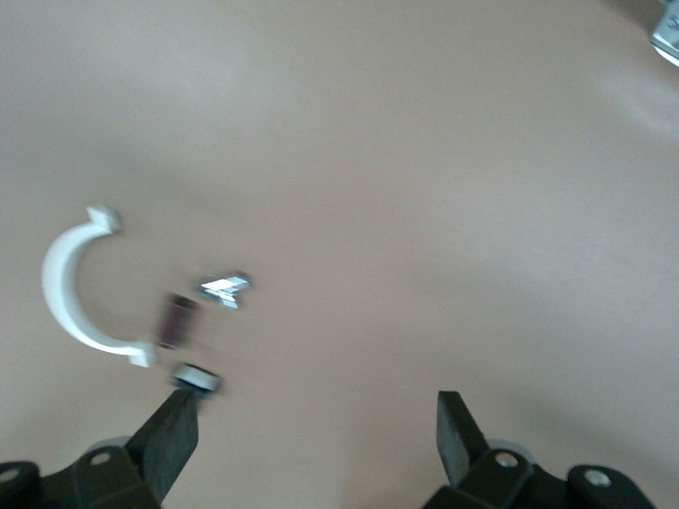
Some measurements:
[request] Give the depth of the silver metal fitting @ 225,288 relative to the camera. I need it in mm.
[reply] About 493 millimetres
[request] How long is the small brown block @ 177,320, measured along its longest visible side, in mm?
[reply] About 66 millimetres
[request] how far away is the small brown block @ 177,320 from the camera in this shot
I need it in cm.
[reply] About 50.4 centimetres
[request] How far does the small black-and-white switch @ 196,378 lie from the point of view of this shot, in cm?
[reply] About 51.5 centimetres
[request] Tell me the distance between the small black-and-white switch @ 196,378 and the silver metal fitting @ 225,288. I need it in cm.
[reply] About 12.4 centimetres
